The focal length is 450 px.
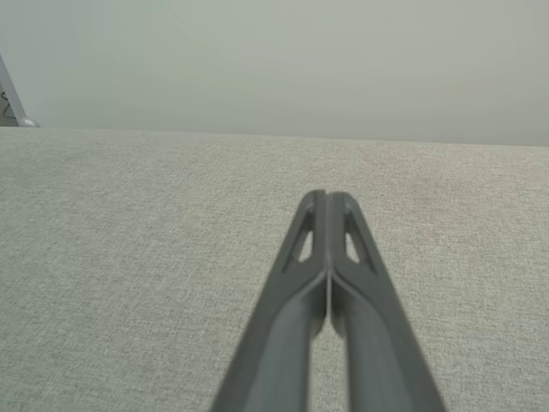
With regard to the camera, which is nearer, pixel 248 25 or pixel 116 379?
pixel 116 379

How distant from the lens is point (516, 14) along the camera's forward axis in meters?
0.51

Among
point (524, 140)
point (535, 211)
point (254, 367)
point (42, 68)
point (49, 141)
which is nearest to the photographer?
point (254, 367)

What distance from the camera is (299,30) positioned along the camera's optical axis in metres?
0.60

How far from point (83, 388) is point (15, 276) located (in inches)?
4.53

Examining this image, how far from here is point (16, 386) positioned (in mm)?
252

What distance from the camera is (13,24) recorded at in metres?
0.75

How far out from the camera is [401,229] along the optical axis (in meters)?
0.32

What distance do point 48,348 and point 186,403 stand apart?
92 millimetres

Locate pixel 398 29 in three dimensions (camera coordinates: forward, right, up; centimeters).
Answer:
(55.9, 16.1, 23.1)

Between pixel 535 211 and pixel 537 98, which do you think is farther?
pixel 537 98

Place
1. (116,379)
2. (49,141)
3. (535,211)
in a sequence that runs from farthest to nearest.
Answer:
(49,141) → (535,211) → (116,379)

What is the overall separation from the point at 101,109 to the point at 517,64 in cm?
67.1

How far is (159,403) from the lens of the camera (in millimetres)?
235

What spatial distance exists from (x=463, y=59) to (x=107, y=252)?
48.5 cm

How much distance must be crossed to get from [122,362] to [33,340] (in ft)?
0.20

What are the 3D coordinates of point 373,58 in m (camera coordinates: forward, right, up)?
(0.591, 0.135, 0.201)

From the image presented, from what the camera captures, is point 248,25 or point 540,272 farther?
point 248,25

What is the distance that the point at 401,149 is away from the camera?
434 millimetres

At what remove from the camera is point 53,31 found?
73.7 cm

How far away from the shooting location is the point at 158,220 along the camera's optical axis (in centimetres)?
35.3

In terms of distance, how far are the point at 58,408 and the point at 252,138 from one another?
1.013 ft

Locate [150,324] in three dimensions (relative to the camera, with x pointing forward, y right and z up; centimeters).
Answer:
(27.3, -7.1, -6.7)
